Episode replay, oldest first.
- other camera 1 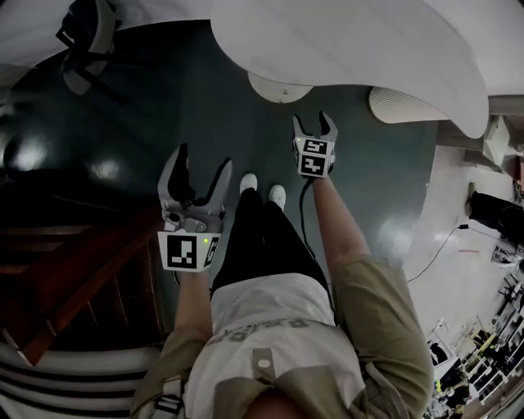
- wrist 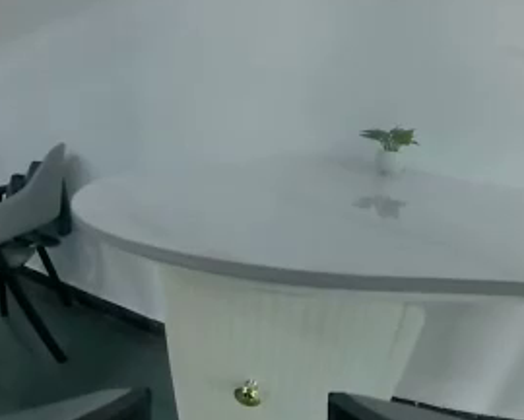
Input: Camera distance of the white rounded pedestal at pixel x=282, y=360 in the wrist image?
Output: 249 mm
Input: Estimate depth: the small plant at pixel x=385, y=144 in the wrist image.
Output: 570 mm
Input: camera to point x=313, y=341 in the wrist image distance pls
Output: 240 mm
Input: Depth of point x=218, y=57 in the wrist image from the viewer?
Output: 747 mm
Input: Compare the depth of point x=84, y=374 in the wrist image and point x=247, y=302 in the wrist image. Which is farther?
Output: Point x=84, y=374 in the wrist image
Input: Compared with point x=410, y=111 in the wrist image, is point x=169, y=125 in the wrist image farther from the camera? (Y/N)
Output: Y
